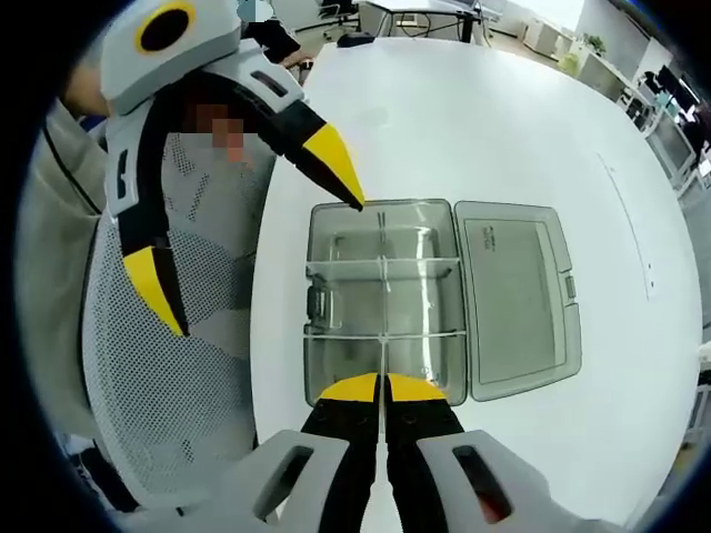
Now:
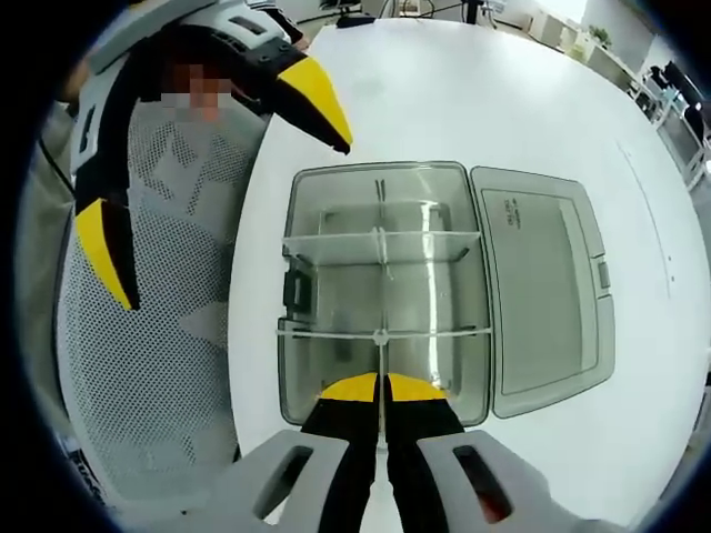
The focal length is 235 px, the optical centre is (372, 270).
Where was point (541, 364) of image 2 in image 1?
[514, 360]
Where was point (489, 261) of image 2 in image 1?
[466, 279]
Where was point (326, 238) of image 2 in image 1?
[341, 263]
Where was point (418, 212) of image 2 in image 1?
[413, 236]
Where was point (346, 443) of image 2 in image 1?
on the gripper
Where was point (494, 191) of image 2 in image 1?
[475, 220]
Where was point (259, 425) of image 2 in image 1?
[278, 417]
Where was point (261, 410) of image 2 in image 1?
[280, 403]
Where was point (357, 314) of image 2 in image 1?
[363, 321]
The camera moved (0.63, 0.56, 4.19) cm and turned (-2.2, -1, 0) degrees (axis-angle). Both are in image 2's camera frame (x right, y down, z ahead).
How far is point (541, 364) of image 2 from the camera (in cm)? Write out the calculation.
Same point in image 1: (514, 360)
Lens distortion: too large to triangulate
Depth ~ 12.3 cm
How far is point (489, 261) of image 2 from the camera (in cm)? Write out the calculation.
Same point in image 1: (466, 279)
Lens distortion: too large to triangulate
Depth ~ 12.8 cm
